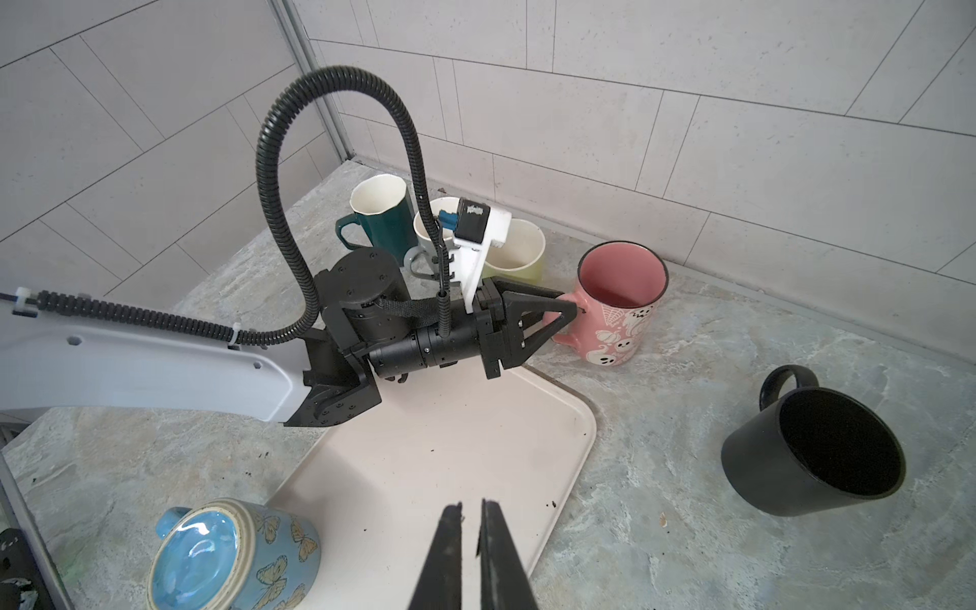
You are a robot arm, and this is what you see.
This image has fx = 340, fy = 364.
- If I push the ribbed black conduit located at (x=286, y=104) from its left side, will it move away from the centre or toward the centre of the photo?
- toward the centre
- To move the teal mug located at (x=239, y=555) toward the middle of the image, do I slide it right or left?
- right
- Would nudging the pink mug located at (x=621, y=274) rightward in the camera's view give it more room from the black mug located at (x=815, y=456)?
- no
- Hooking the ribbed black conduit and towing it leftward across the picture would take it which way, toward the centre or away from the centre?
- away from the centre
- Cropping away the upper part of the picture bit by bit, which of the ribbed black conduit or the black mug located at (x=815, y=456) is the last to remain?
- the black mug
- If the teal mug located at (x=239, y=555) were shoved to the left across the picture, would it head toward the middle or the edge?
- the edge
